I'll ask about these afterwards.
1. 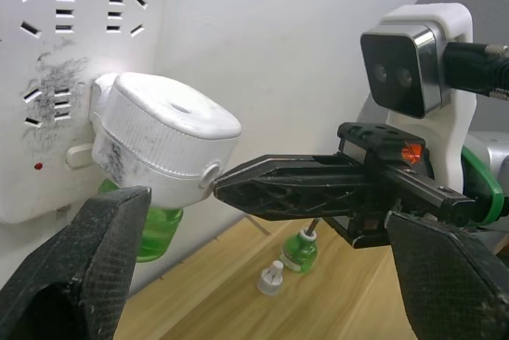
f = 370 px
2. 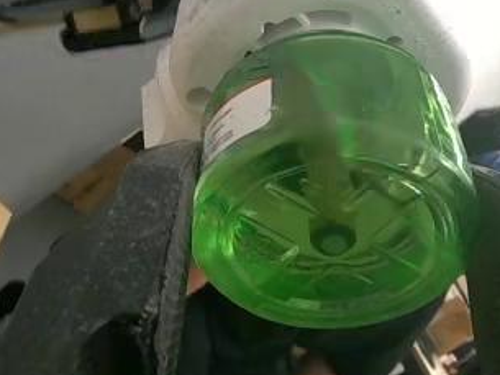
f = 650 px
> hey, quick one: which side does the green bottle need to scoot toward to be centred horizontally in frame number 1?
Right.
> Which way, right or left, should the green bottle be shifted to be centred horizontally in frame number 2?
Left.
